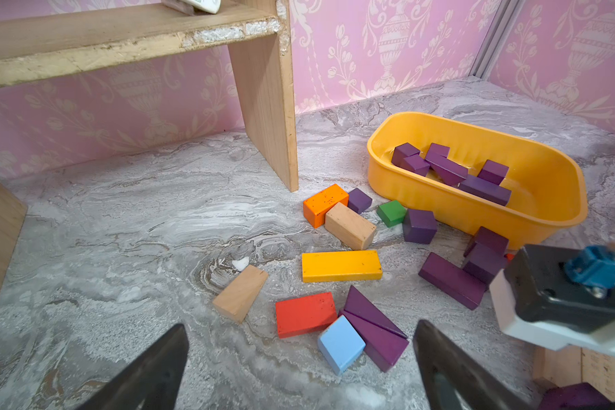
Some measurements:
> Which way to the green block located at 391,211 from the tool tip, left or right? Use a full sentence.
In this image, the green block located at 391,211 sits on the gripper's right.
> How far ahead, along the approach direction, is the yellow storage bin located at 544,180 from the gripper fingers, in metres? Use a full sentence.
The yellow storage bin located at 544,180 lies ahead of the gripper tips, along the gripper axis, by 0.237 m.
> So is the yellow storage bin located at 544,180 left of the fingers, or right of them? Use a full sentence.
To grasp the yellow storage bin located at 544,180, the jaws have to slide right.
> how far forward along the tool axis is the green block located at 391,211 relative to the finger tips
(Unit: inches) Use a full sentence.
Projected onto the approach axis, the distance from the fingertips to the green block located at 391,211 comes to 8.5 in.
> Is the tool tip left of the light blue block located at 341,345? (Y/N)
Y
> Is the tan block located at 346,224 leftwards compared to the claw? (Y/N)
N
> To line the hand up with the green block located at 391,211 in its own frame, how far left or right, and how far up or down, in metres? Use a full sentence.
The alignment correction needed for the green block located at 391,211 in gripper coordinates is 0.124 m right and 0.067 m down.
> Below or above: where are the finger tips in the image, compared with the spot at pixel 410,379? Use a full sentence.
The finger tips appear above the spot at pixel 410,379 in the image.
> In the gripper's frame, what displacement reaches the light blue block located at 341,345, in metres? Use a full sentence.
In the end effector's own frame, reaching the light blue block located at 341,345 takes a move of 0.035 m right, 0.106 m down and 0.063 m forward.
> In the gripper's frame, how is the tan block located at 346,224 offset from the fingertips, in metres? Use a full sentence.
In the end effector's own frame, reaching the tan block located at 346,224 takes a move of 0.055 m right, 0.065 m down and 0.181 m forward.
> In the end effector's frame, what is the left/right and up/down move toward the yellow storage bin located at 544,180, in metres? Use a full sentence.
Aligning the claw with the yellow storage bin located at 544,180 in the tool frame takes 0.340 m right and 0.033 m down.
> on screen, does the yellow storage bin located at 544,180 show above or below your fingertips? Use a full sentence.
In the picture, the yellow storage bin located at 544,180 is above the fingertips.
